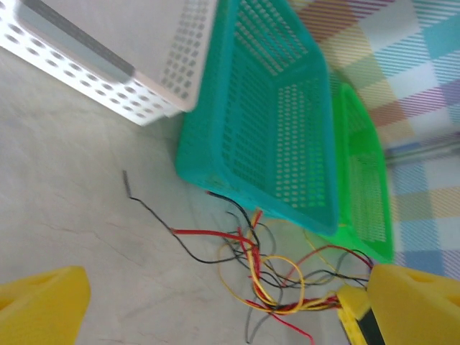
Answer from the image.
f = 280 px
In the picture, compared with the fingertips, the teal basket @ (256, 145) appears higher.
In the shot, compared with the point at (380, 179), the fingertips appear lower.
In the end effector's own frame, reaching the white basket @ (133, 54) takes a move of 11 cm left, 5 cm up and 29 cm forward.
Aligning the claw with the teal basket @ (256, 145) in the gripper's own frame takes 5 cm right and 9 cm down.
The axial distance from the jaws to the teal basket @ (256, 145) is 38 cm.
